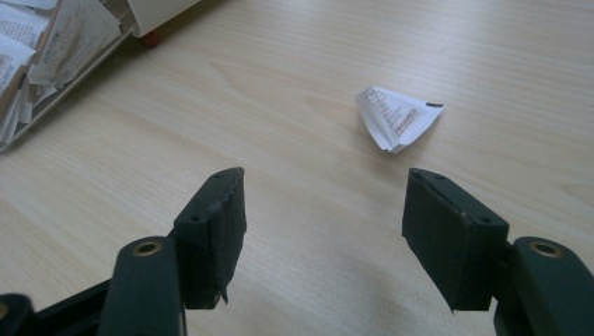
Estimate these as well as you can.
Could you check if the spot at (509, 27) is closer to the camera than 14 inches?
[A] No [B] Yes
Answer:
[B]
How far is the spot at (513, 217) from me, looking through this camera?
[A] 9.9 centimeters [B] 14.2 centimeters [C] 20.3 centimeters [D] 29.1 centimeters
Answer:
[B]
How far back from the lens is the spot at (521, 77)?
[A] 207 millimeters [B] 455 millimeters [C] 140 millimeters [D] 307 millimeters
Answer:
[A]
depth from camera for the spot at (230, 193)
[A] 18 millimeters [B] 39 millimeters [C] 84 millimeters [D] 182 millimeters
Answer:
[C]
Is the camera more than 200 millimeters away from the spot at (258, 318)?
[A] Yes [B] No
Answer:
[B]
